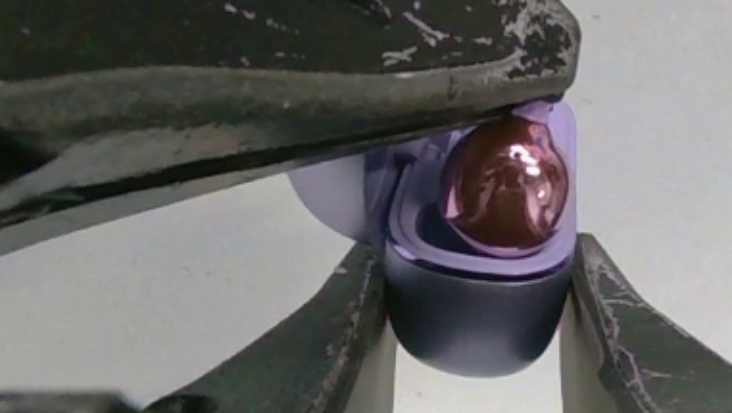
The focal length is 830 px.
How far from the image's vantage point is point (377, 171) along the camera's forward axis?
0.12 metres

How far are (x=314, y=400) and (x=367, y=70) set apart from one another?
0.03m

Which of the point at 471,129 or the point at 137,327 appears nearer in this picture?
the point at 471,129

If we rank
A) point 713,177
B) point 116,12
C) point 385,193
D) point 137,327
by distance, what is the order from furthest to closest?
point 137,327, point 713,177, point 385,193, point 116,12

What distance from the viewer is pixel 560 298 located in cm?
12.0

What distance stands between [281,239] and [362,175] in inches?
12.66

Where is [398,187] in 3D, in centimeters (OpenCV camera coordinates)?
(0.5, -0.3, 12.1)

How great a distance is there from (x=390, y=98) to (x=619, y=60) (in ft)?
0.90

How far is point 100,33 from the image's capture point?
6.8 cm

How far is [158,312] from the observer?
495 mm

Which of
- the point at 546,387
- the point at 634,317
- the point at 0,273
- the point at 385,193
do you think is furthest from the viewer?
the point at 0,273

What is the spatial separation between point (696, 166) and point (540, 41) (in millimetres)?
239

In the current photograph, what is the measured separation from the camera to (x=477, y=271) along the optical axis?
0.374 feet

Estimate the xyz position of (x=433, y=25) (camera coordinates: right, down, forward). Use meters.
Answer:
(0.008, -0.020, 0.092)

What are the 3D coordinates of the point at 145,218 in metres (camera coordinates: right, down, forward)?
(-0.123, 0.005, 0.499)

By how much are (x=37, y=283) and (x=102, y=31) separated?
52.4 cm

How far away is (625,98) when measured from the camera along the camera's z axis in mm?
331

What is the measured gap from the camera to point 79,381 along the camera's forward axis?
535 mm

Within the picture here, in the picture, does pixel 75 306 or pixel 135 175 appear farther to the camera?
pixel 75 306

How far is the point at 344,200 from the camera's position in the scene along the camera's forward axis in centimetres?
12.5

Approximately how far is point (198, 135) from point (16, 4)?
16 mm

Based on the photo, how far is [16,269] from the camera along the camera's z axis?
1.868ft
